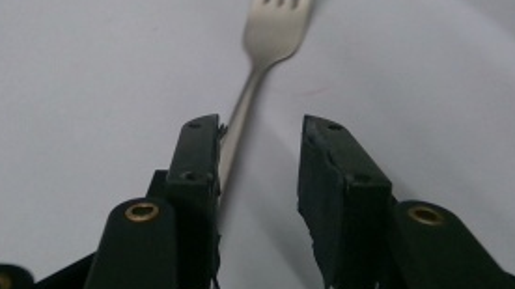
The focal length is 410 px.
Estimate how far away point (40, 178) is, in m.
0.153
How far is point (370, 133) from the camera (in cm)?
14.0
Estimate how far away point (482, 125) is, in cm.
13.5
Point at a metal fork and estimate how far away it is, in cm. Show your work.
Position in the image: (278, 15)
Edge pixels: (243, 40), (294, 53)
Apparent size = √((294 - 243)² + (53 - 40)²) = 53 px
Actual size ≈ 2.1 cm
Depth = focal length × actual size / apparent size = 410 × 2.1 / 53 = 16.2 cm
